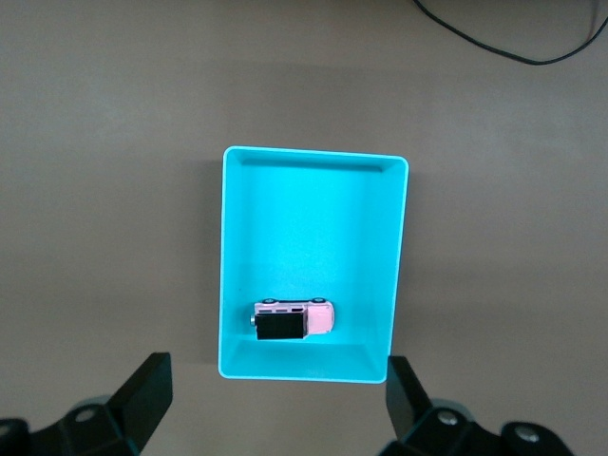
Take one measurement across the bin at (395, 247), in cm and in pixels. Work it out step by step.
Physical size ≈ 24.7 cm
Opposite edges: (221, 262), (399, 268)
Size in the image = √((399 - 221)² + (268 - 262)²) = 178 px
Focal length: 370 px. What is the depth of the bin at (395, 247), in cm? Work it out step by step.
Depth = focal length × physical size / size in the image = 370 × 24.7 / 178 = 51.3 cm
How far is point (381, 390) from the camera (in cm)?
63.6
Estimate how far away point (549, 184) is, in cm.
59.6
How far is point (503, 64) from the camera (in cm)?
56.6
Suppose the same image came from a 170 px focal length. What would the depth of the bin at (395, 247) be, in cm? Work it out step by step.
Depth = focal length × physical size / size in the image = 170 × 24.7 / 178 = 23.6 cm
